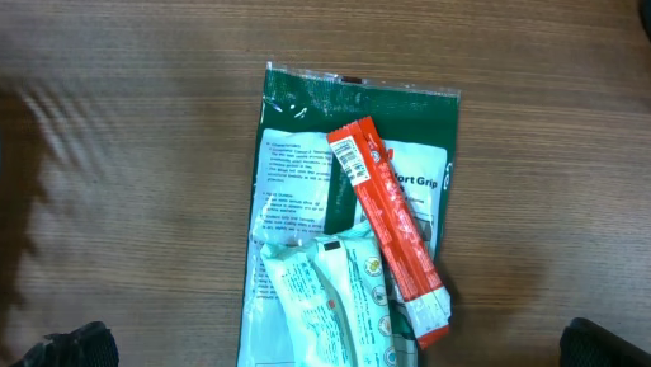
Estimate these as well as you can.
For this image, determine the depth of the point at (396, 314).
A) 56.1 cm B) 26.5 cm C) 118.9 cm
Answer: B
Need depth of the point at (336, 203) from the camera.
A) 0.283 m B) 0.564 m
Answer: A
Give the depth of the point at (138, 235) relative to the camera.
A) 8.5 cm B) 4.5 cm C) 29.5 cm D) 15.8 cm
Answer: C
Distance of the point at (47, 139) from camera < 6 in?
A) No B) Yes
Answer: A
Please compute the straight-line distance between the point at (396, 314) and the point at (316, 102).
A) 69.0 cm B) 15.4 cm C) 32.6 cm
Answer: B
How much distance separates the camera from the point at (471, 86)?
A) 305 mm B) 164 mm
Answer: A
